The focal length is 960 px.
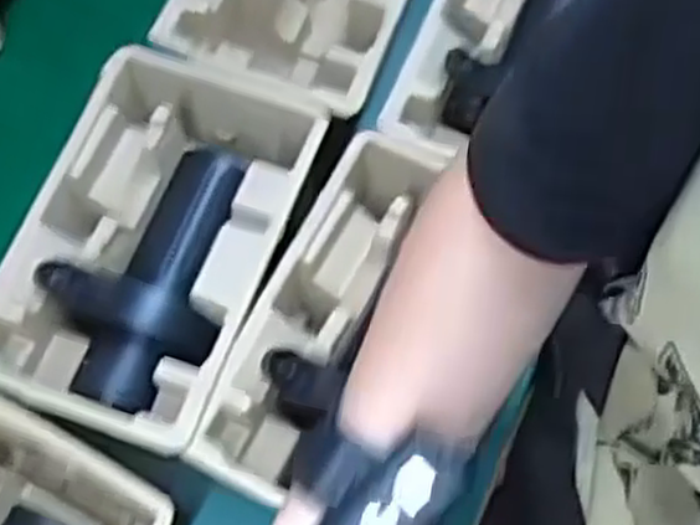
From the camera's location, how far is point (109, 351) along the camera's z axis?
0.576 metres

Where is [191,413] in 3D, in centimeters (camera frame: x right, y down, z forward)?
(-8.6, 8.2, 52.6)

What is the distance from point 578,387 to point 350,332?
0.139m

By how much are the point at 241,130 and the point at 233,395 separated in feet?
0.680

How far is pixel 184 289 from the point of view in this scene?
1.824 feet

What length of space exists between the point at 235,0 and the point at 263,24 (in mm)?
31

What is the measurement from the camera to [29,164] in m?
0.818

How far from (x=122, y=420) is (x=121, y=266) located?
0.387 feet

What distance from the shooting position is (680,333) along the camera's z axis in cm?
27.3

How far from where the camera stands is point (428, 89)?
60.6 centimetres

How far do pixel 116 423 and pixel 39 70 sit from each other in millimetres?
370

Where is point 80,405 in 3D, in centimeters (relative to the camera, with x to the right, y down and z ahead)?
(-14.7, 7.8, 52.6)

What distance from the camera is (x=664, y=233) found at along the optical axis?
0.927 feet

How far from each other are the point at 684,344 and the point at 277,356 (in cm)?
30.8

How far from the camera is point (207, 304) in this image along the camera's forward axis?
21.52 inches

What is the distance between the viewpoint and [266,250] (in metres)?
0.551

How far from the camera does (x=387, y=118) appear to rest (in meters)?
0.607

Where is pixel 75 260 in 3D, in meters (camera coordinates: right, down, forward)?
(-0.163, -0.002, 0.567)
